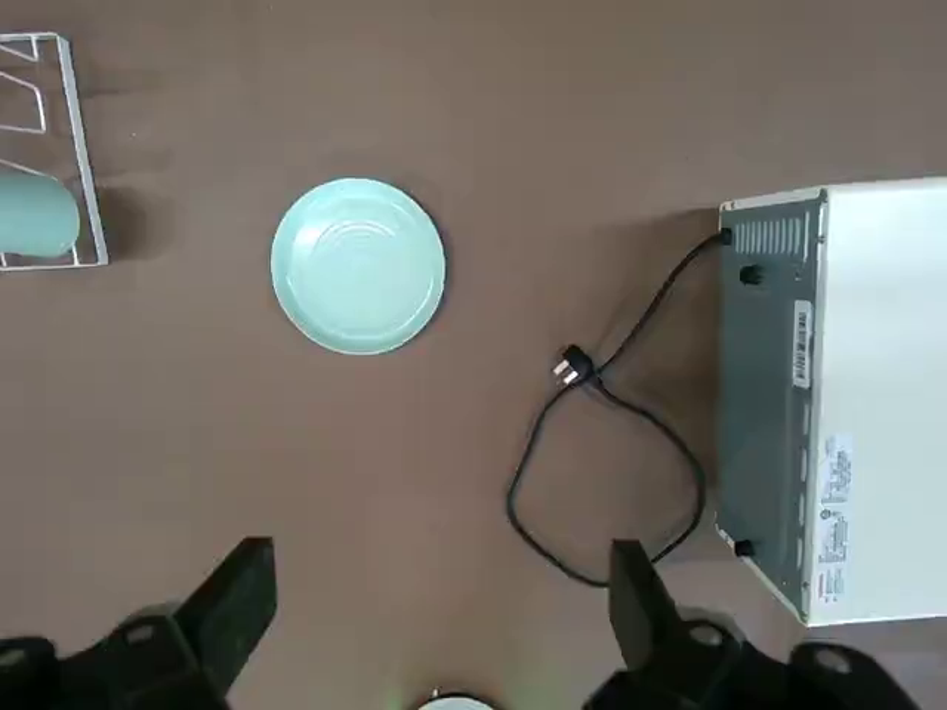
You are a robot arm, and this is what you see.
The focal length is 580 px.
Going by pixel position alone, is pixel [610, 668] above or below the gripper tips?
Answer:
below
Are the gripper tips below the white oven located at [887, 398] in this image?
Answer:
yes
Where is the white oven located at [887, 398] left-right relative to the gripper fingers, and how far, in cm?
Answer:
32.0 to the right
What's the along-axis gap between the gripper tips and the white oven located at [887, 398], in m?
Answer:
0.289
